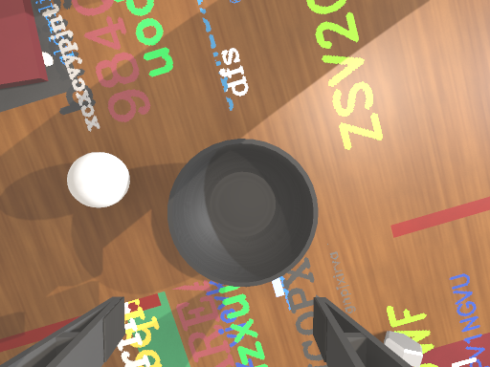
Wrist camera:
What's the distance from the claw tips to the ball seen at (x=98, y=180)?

Roughly 0.115 meters.

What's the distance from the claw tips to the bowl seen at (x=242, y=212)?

Roughly 0.099 meters.

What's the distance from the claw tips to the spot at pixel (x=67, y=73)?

Roughly 0.202 meters.

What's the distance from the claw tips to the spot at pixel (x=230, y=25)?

Roughly 0.192 meters.

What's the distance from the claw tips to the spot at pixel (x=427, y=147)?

Roughly 0.197 meters.

